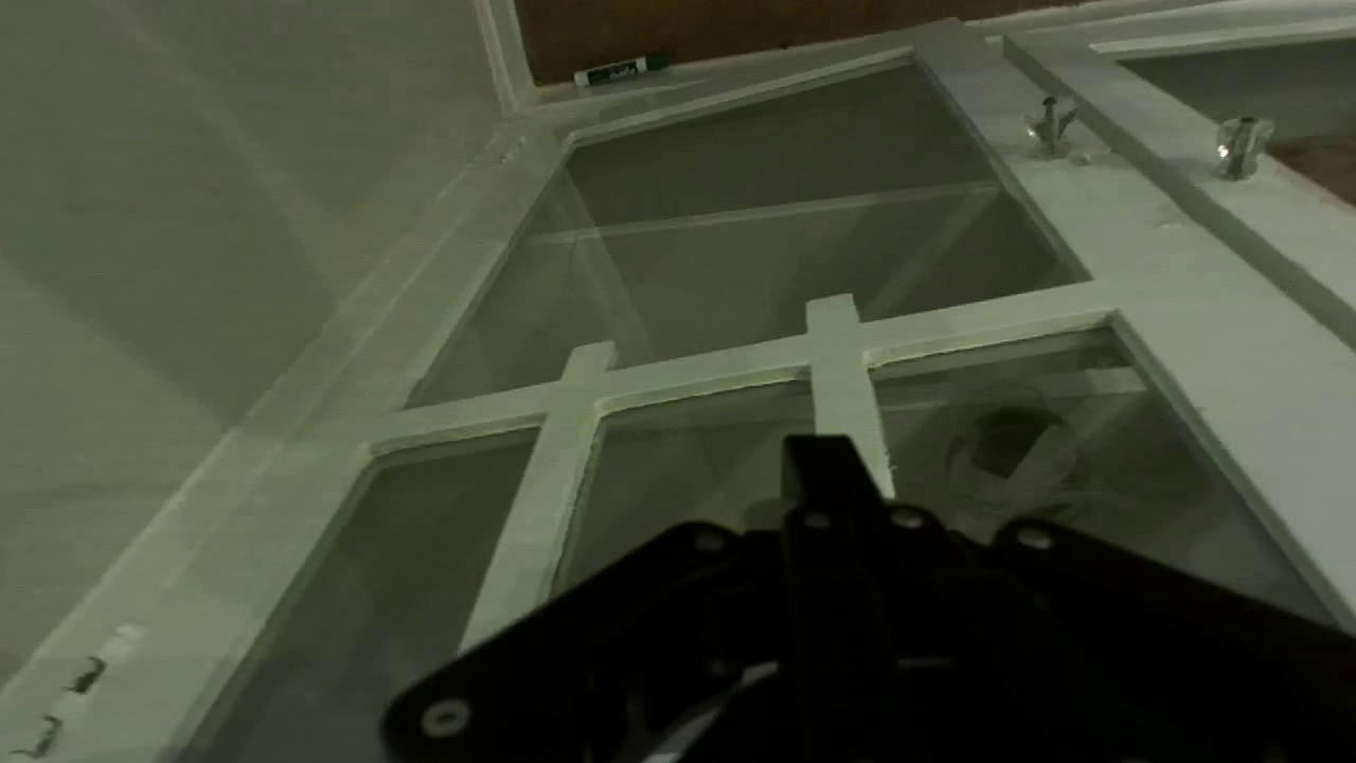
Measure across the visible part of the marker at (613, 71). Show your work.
Actual size ≈ 12.7 cm
Opposite edges: (574, 81), (671, 58)
Apparent size = √((671 − 574)² + (81 − 58)²) = 100 px
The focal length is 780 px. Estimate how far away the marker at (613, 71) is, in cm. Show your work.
Distance = focal length × actual size ÷ apparent size = 780 × 12.7 ÷ 100 = 99.1 cm
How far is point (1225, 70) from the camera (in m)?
0.78
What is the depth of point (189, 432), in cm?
35.3
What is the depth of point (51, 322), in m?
0.29
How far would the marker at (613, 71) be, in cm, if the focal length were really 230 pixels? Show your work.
Distance = focal length × actual size ÷ apparent size = 230 × 12.7 ÷ 100 = 29.2 cm
